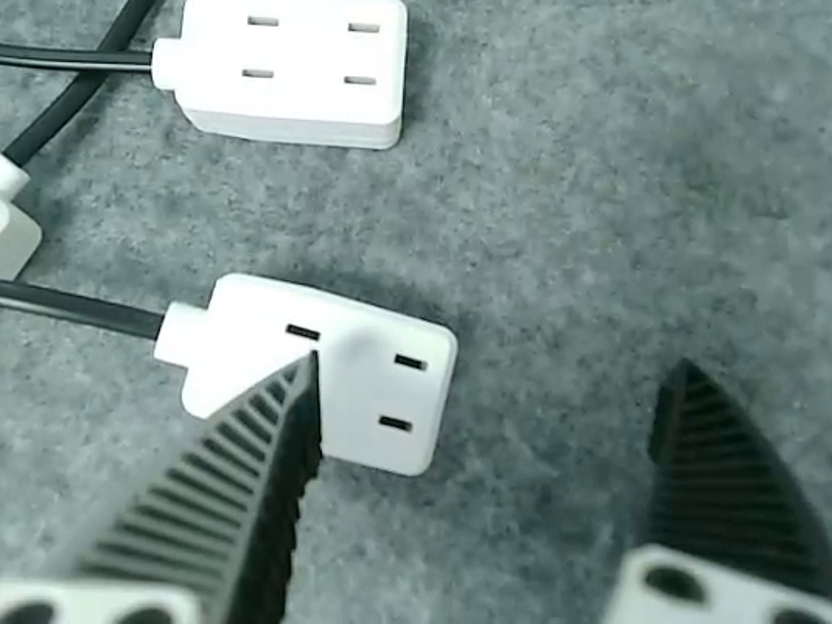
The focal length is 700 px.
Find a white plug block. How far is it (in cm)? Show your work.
Pixel: (269, 64)
Edge pixels: (153, 57), (402, 74)
Apparent size = √((402 - 153)² + (74 - 57)²) = 250 px
Physical size ≈ 5.6 cm
Depth = focal length · physical size / apparent size = 700 · 5.6 / 250 = 15.7 cm
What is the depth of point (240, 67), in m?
0.15
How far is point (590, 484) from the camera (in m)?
0.15
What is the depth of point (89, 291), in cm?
16.2
